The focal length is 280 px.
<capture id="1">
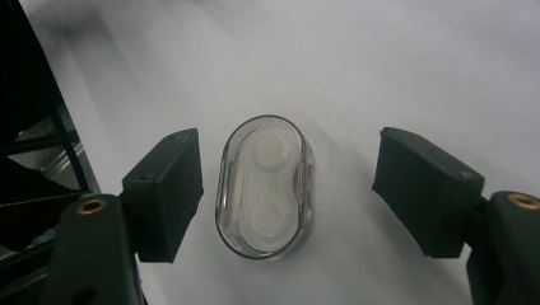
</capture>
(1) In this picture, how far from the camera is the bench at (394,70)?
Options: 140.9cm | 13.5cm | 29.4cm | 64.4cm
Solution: 13.5cm
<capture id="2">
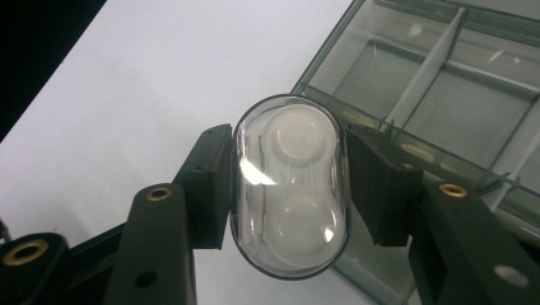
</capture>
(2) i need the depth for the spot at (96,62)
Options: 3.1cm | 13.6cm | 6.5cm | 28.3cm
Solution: 28.3cm
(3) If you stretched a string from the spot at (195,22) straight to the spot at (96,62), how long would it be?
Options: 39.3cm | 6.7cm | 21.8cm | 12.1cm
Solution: 12.1cm
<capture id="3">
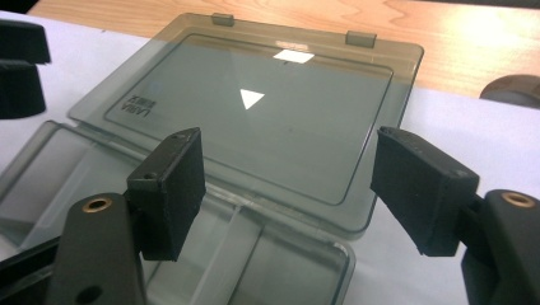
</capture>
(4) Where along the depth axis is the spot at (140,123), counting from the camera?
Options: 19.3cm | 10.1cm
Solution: 19.3cm
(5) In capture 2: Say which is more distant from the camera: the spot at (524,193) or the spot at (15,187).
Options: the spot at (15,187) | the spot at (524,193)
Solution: the spot at (15,187)
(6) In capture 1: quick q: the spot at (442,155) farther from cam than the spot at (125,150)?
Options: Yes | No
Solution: No
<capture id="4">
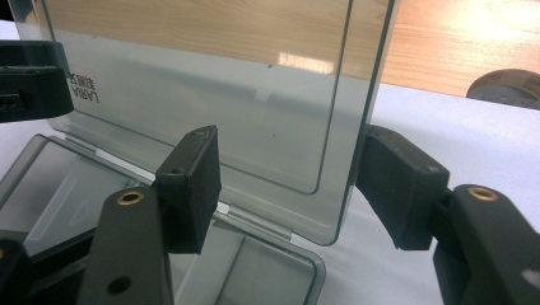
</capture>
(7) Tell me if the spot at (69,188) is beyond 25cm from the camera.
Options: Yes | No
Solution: No
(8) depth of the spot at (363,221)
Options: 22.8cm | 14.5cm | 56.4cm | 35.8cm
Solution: 14.5cm
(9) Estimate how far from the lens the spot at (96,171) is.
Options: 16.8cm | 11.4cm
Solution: 16.8cm
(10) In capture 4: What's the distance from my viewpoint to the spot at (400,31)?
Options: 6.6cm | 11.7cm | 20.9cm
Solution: 20.9cm
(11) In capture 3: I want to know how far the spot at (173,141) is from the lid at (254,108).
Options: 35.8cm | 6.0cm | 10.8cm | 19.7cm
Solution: 10.8cm
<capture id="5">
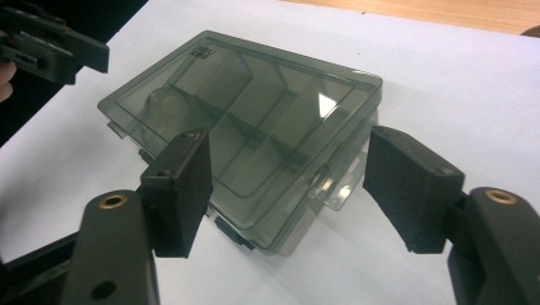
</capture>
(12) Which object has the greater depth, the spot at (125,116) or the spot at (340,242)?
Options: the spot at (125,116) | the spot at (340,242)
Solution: the spot at (125,116)
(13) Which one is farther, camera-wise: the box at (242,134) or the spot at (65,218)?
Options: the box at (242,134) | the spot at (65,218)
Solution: the spot at (65,218)
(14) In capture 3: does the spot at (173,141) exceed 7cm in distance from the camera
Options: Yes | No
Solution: Yes
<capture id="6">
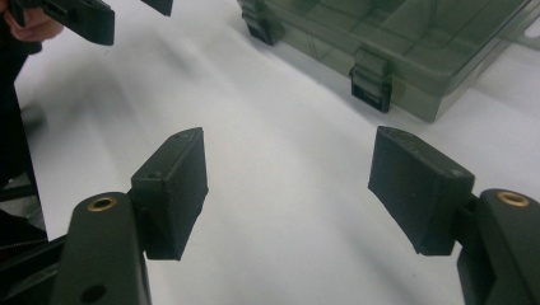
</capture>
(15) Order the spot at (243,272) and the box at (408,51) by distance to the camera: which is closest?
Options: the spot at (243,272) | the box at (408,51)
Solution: the box at (408,51)
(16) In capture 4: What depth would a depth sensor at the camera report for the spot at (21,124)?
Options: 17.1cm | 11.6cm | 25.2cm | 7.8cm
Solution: 25.2cm
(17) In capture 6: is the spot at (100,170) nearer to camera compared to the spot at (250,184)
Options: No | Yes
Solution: No
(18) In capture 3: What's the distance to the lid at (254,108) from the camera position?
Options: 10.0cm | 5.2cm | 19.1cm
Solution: 19.1cm
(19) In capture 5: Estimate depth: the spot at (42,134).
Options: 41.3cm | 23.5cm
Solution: 41.3cm
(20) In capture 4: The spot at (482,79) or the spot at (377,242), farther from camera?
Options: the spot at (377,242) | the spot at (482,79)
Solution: the spot at (482,79)
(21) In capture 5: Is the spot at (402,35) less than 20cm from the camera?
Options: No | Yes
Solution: No
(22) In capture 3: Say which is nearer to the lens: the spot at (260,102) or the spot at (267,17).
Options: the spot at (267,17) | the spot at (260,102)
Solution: the spot at (260,102)
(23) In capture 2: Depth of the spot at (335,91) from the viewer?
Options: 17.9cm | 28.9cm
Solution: 17.9cm
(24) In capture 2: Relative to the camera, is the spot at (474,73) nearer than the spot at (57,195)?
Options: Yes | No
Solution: Yes
